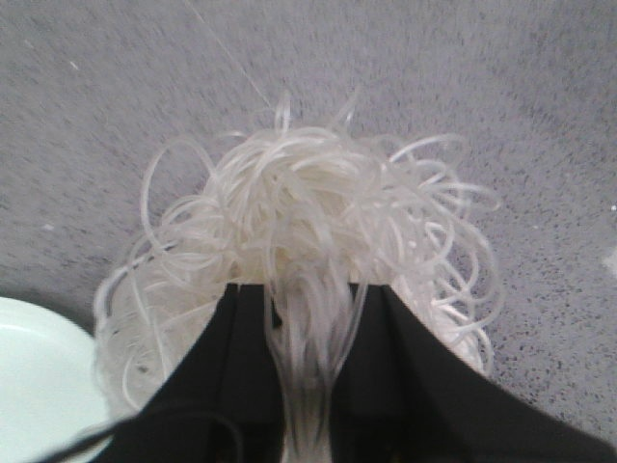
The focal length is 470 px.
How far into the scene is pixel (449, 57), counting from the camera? 0.373 m.
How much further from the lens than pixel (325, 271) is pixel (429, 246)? 0.186 m.
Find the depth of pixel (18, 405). 0.231 m.
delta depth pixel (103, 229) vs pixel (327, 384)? 0.186 m.
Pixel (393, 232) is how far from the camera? 0.166 m.
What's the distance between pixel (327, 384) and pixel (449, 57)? 0.337 m.
